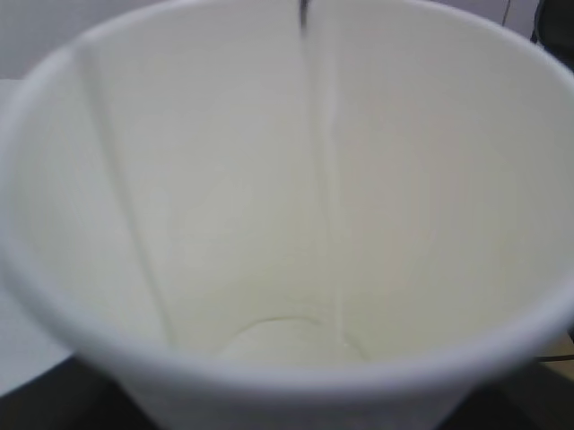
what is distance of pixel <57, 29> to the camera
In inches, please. Depth: 23.2 inches.
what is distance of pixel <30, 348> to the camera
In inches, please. Approximately 9.9 inches.
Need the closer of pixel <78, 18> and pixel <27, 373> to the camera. That would be pixel <27, 373>.
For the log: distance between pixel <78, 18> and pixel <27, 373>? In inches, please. Somewhere around 19.4 inches.
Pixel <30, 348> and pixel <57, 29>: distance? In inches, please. Approximately 19.1 inches.
